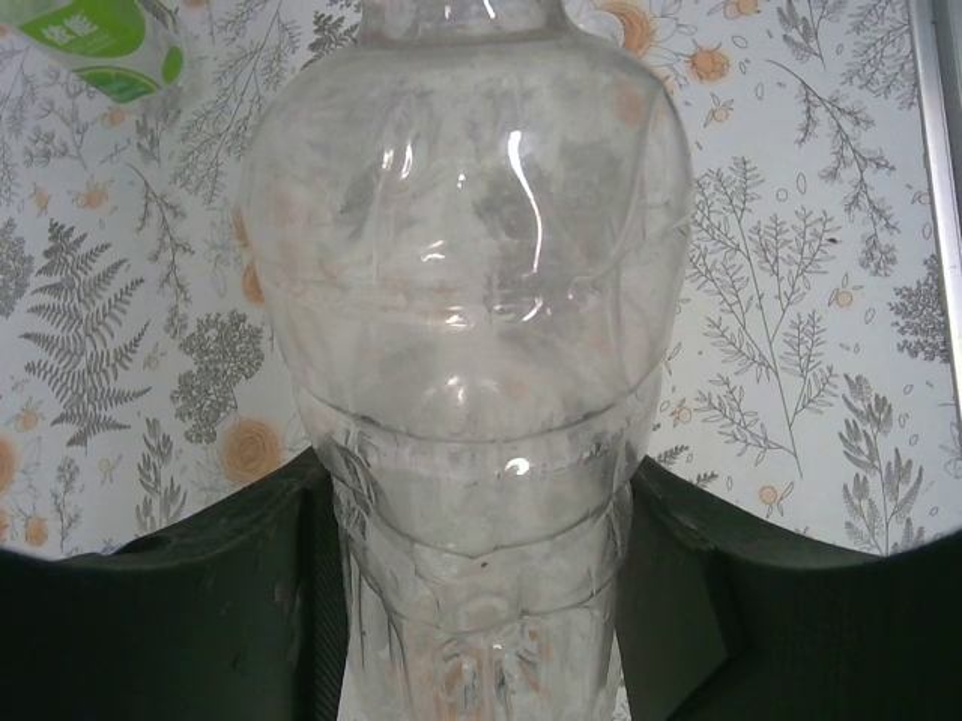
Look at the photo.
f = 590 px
How far forward must the end effector still travel before its fingertips draw even with the bottle at [125, 45]? Round it. 26 centimetres
Which way is the bottle at [125, 45] from the fingertips, left or right, and how far? Round it. Left by 20 centimetres
